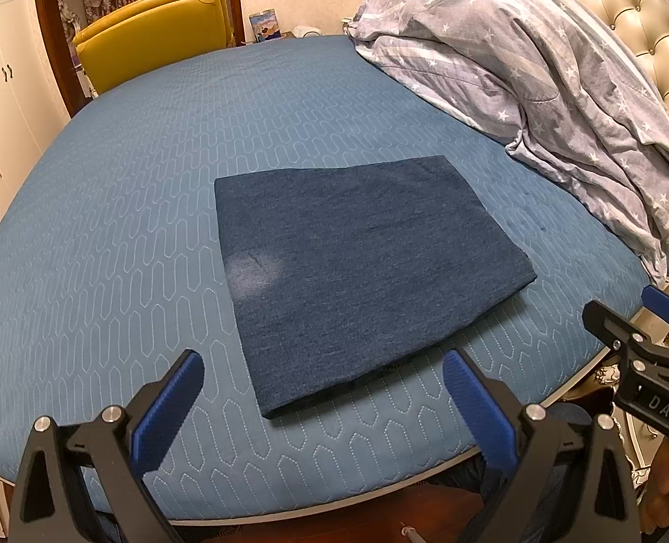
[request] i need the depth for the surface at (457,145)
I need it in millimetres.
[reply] 509 millimetres
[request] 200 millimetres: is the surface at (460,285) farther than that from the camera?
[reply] Yes
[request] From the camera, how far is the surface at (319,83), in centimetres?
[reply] 69.8 centimetres
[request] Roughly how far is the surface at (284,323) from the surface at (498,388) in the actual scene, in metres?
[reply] 0.194 metres
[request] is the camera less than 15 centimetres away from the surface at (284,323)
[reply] No
